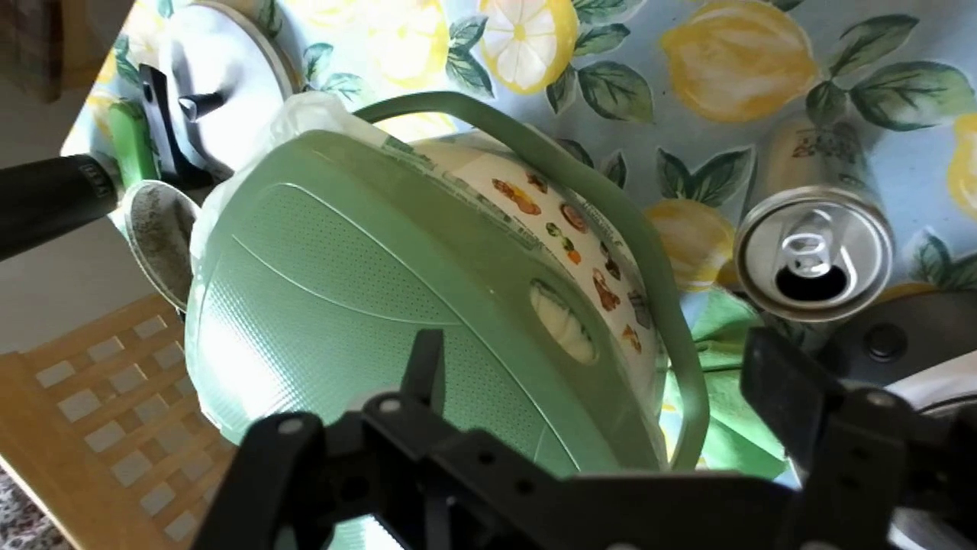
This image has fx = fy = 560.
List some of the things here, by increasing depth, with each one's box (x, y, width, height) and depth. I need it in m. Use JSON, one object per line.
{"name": "silver soda can", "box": [734, 117, 159, 205], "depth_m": 0.207}
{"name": "green plastic utensil", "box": [185, 92, 523, 383], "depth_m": 0.247}
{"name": "green cloth", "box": [665, 287, 122, 192], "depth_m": 0.399}
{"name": "metal pot lid", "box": [160, 0, 135, 172], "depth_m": 0.499}
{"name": "black plastic utensil", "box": [139, 64, 75, 126], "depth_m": 0.554}
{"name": "green plastic utensil", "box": [108, 101, 52, 88], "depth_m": 0.596}
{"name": "wooden lattice chair", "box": [0, 296, 234, 254], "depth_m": 0.852}

